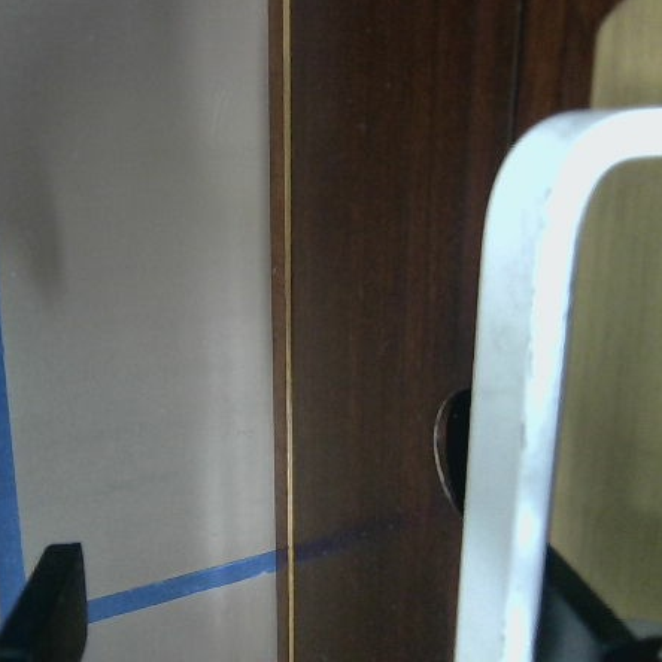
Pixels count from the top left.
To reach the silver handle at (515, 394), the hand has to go right.
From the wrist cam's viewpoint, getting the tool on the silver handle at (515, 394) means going up.
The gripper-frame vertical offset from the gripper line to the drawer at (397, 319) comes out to 1.9 in up.
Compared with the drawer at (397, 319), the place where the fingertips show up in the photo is lower.
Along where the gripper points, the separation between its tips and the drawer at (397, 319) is 1.7 in.
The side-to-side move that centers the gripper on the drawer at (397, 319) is 1.3 in right.
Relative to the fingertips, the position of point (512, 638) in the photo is lower.
